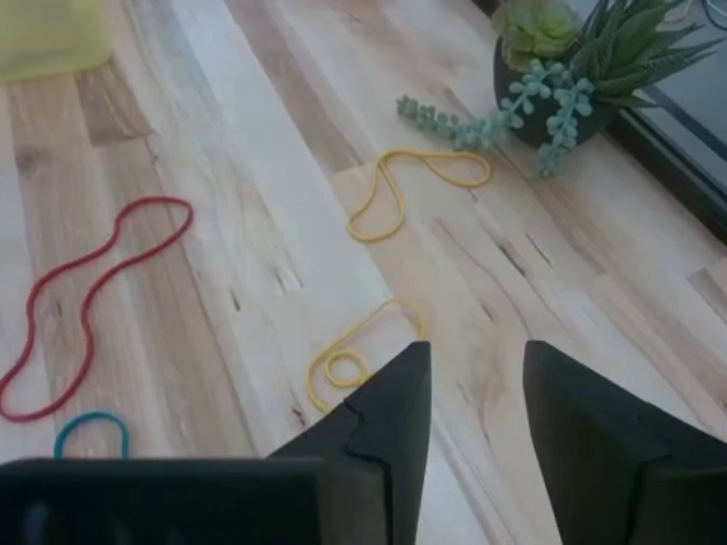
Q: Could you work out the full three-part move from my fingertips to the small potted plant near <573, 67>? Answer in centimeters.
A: right by 7.8 cm / up by 7.0 cm / forward by 24.5 cm
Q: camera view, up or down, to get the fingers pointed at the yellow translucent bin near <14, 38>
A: up
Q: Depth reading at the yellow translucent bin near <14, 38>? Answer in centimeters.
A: ~33.2 cm
